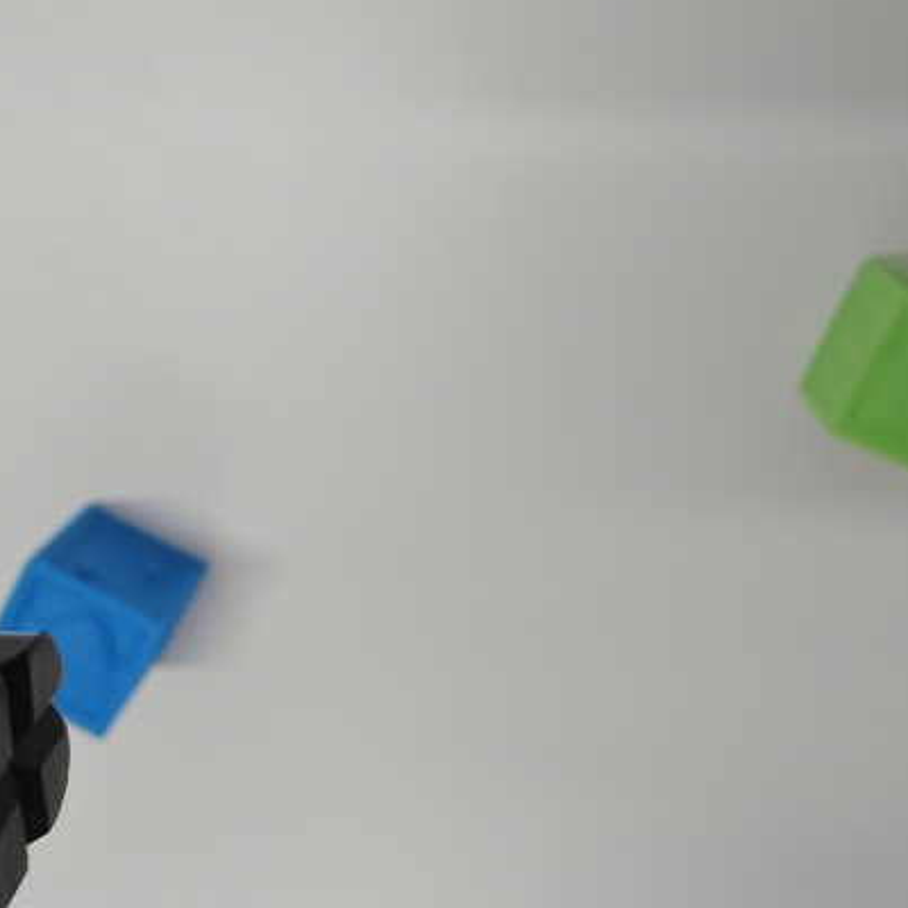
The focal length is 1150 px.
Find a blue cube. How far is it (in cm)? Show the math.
Location: (98, 611)
Endpoints: (25, 563), (159, 657)
Apparent size = √((159 - 25)² + (657 - 563)²) = 164 px
Actual size ≈ 5.8 cm
Distance = focal length × actual size / apparent size = 1150 × 5.8 / 164 = 40.7 cm
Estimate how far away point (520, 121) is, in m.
0.41
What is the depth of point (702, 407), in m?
0.44
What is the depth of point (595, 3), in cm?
40.4
